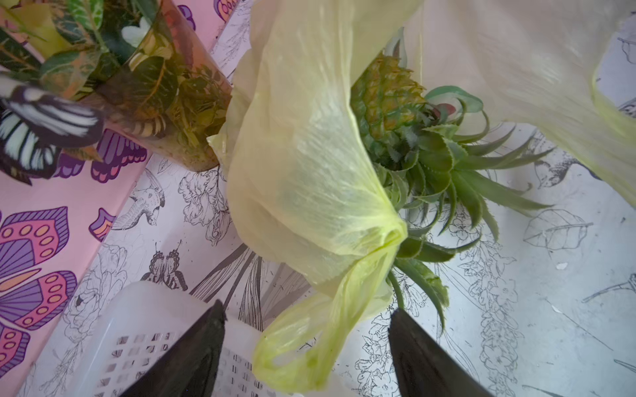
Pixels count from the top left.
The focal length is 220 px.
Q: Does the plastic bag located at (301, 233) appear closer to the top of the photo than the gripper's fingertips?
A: Yes.
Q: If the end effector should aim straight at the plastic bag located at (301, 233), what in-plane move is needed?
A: It needs 3 mm to the left and 23 mm up.
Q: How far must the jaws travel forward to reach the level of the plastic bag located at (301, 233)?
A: Roughly 27 mm ahead of the tips.
